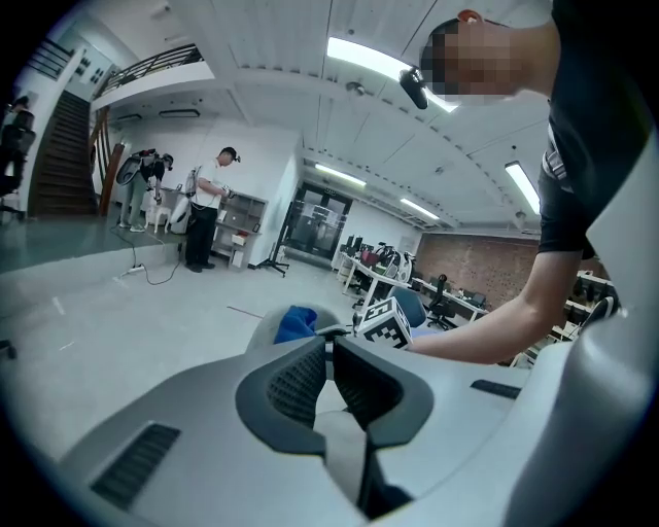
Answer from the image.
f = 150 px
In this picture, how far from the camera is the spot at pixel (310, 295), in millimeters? About 2655 millimeters.
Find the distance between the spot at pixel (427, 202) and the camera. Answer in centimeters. About 383.2 centimeters from the camera.
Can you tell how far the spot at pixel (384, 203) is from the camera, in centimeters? Roughly 460.2 centimeters from the viewpoint.
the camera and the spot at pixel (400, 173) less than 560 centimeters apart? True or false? True.
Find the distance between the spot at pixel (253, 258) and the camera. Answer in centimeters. It's 286.1 centimeters away.
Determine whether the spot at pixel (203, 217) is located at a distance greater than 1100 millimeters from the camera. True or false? True.
